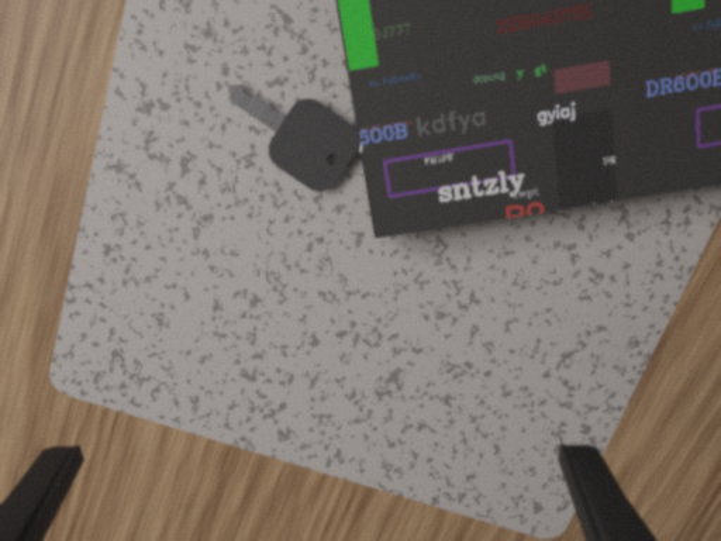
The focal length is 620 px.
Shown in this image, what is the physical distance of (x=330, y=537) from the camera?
0.26m

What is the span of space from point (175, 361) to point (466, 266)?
117 mm

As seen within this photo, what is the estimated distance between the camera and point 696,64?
19.3 centimetres

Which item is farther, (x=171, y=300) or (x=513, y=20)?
(x=171, y=300)

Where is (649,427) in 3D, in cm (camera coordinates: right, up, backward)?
(11.3, -6.2, -24.2)

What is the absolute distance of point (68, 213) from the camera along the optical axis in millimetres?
226

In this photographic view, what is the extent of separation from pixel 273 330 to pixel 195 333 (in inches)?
1.20

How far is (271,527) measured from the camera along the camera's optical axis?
0.850 feet

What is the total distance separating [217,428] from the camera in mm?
247

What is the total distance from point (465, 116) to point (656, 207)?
7.9cm

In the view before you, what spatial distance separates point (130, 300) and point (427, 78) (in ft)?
0.45

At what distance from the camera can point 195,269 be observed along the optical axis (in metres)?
0.23

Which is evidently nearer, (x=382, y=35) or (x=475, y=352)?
(x=382, y=35)

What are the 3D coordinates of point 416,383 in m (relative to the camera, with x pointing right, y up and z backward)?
(0.022, -0.044, -0.240)

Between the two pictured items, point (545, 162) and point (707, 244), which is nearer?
point (545, 162)

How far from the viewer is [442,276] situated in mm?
228

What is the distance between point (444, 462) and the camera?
248 millimetres
